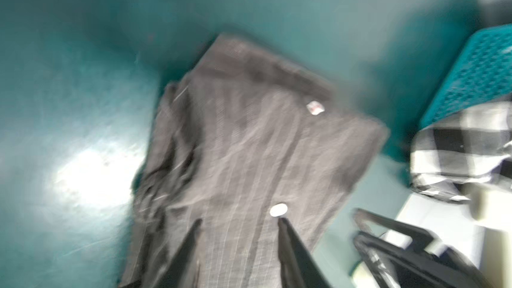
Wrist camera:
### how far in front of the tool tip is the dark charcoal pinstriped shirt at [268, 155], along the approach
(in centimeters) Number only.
6.7

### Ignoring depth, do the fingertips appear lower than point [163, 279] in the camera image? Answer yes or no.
No.

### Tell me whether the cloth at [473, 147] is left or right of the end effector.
right

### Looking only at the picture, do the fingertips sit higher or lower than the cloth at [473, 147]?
Lower.

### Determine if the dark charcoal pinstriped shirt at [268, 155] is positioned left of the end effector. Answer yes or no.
No.

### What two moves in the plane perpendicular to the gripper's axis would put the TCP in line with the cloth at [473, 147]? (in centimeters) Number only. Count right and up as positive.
34.4, -7.8

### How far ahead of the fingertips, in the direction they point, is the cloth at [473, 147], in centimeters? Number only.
17.9

